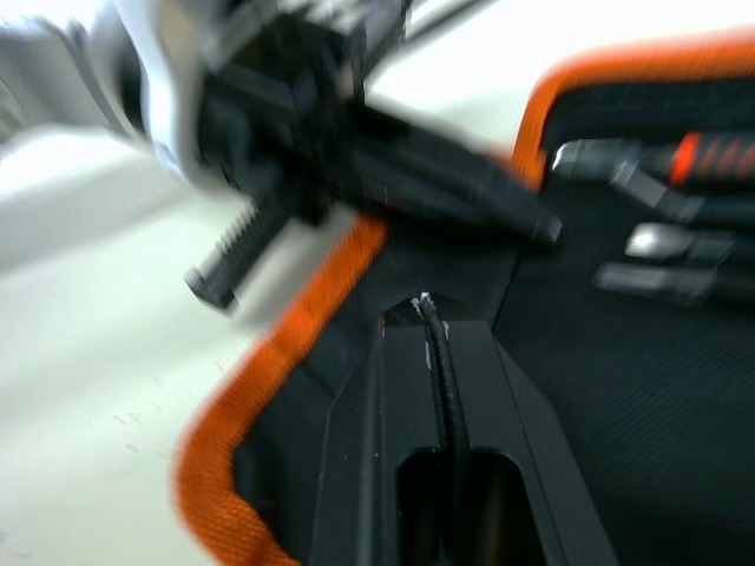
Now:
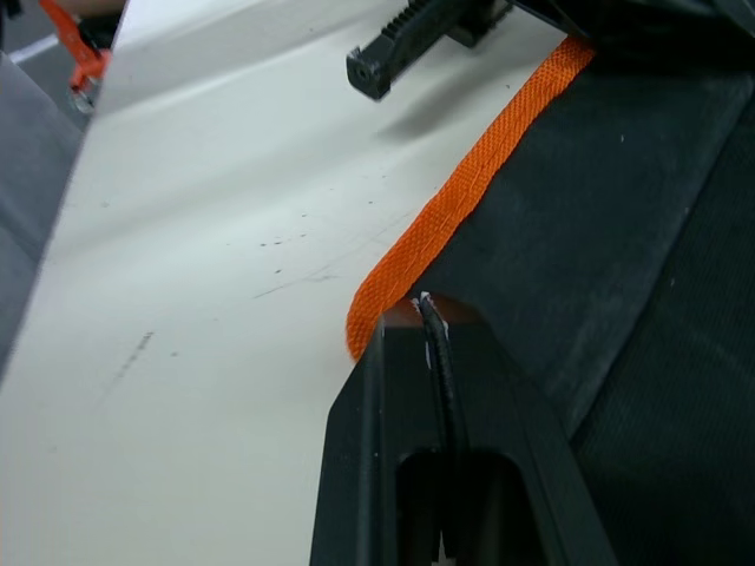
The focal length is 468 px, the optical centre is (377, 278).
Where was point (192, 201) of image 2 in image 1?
[84, 380]
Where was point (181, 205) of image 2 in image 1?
[72, 385]
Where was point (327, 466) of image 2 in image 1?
on the gripper
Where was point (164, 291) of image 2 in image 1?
[53, 482]
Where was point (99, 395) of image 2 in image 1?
out of view
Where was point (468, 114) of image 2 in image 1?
hidden
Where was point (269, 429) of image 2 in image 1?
out of view
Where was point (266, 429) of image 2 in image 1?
out of view
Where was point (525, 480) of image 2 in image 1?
on the gripper
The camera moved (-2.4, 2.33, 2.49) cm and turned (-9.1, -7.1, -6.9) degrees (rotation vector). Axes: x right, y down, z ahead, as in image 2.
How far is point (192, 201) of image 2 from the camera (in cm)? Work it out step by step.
In image 1: (84, 380)
Lens distortion: small
Corrected for the turn = (84, 380) rotated by (9.1, 7.1, 6.9) degrees = (158, 271)
Disparity in y = 271 − 201 = 70 px
Pixels from centre = 271 − 278 = -7 px
Depth = (focal length × move down − pixels from centre × move ahead) ÷ disparity = (468 × 2.33 − (-7) × 2.49) ÷ 70 = (1090.44 − (-17.43)) ÷ 70 = 1107.87 ÷ 70 = 15.8 cm
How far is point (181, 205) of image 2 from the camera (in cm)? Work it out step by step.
In image 1: (72, 385)
Lens distortion: small
Corrected for the turn = (72, 385) rotated by (9.1, 7.1, 6.9) degrees = (148, 274)
Disparity in y = 274 − 205 = 69 px
Pixels from centre = 274 − 278 = -4 px
Depth = (focal length × move down − pixels from centre × move ahead) ÷ disparity = (468 × 2.33 − (-4) × 2.49) ÷ 69 = (1090.44 − (-9.96)) ÷ 69 = 1100.4 ÷ 69 = 15.9 cm
